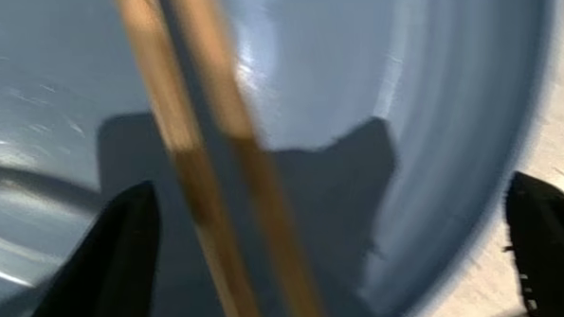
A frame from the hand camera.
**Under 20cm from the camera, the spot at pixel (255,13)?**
yes

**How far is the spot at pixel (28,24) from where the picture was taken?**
around 14.8cm

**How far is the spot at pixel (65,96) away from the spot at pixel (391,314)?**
around 9.8cm

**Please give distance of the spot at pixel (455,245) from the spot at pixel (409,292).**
around 1.7cm

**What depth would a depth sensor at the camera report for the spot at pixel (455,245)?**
around 15.6cm

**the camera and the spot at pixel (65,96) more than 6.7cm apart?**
yes

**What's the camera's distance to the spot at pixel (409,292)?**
around 15.8cm

